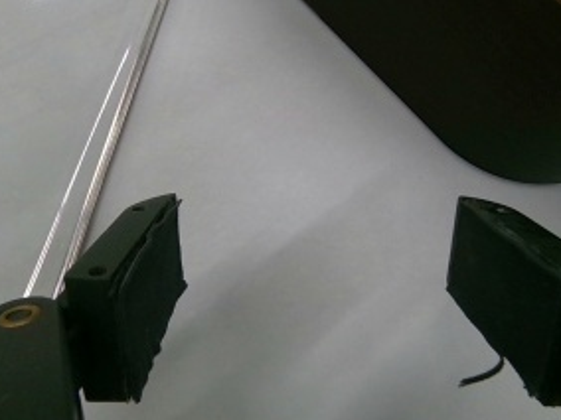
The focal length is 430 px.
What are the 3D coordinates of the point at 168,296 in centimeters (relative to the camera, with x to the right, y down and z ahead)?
(-2.3, 1.8, 8.8)

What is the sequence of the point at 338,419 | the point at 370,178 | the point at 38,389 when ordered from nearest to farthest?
the point at 38,389 < the point at 338,419 < the point at 370,178

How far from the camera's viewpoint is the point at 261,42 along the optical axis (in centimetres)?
16.4

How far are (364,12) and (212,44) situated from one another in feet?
0.19

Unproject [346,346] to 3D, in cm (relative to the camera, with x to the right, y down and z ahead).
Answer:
(1.9, 4.0, 12.6)

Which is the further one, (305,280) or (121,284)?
(305,280)

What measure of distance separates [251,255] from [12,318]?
77 millimetres

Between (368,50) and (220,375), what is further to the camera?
(368,50)

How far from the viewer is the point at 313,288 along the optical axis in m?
0.13

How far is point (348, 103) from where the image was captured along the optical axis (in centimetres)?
15.6

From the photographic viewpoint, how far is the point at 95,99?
15.0 cm

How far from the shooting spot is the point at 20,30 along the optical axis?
0.16 m

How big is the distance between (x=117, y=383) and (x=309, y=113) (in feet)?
0.37

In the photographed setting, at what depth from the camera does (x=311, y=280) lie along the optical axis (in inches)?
5.21

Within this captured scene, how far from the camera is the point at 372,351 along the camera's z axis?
0.13 meters

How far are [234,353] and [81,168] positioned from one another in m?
0.08

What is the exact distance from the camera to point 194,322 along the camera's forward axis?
0.13 m

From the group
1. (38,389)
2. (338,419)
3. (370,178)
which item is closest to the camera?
(38,389)

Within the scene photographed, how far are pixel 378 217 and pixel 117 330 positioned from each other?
0.10 m

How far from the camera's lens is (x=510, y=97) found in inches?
4.68

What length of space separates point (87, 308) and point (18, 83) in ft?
0.40

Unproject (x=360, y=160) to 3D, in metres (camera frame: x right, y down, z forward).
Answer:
(0.028, -0.017, 0.148)
